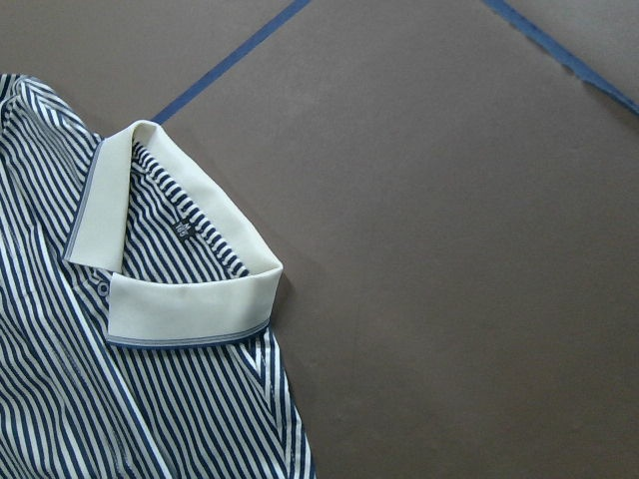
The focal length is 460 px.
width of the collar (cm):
10.3
